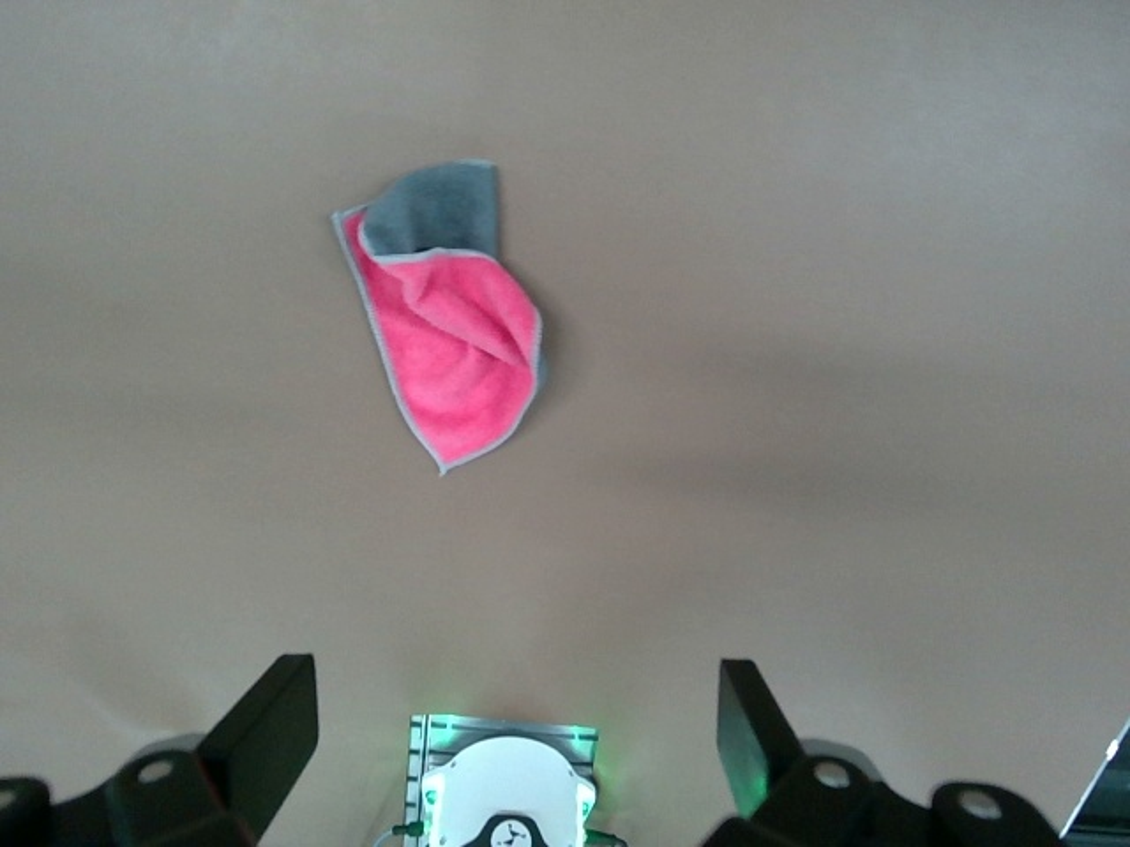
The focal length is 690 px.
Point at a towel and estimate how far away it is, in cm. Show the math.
Location: (456, 325)
Edges: (406, 175), (501, 443)
Apparent size = √((501 - 406)² + (443 - 175)²) = 284 px
Real size ≈ 22.3 cm
Depth = focal length × real size / apparent size = 690 × 22.3 / 284 = 54.2 cm
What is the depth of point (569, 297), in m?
0.550
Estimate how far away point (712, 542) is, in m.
0.638
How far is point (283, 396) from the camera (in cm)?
57.3
